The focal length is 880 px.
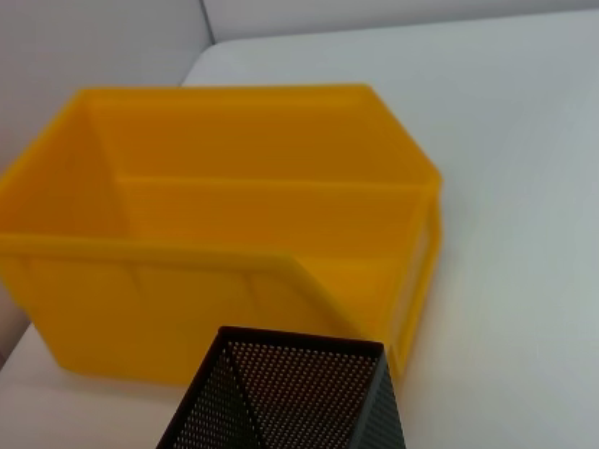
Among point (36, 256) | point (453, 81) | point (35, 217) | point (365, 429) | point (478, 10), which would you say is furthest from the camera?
point (478, 10)

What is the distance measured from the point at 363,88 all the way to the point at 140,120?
0.14 meters

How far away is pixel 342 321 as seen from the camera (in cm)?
38.9

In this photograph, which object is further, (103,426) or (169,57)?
(169,57)

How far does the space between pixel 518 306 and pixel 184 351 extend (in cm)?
18.6

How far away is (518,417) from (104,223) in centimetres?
27.3

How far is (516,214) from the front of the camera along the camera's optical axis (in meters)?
0.55

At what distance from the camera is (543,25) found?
0.73 m

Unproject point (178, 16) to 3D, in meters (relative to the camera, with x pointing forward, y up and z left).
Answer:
(0.776, 0.181, 0.105)

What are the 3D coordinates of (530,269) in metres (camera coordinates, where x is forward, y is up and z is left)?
(0.509, -0.026, -0.134)

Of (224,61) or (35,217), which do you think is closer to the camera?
(35,217)

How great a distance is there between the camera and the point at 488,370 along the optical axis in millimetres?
457

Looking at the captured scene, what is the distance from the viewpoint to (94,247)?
0.41 metres

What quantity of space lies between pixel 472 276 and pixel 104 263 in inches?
8.49

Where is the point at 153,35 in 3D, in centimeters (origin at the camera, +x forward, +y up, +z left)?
(73.4, 15.6, 12.0)

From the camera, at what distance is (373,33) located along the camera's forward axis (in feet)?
2.55

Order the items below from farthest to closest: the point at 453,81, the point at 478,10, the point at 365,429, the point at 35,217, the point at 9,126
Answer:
the point at 478,10 → the point at 453,81 → the point at 9,126 → the point at 35,217 → the point at 365,429

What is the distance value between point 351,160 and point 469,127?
17.2cm

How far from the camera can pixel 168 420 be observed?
47.4 cm

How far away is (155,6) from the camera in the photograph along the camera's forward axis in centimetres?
73.6

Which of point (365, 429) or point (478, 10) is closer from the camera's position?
point (365, 429)

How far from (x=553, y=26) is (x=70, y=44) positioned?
1.246 feet

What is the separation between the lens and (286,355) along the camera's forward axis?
1.173 ft
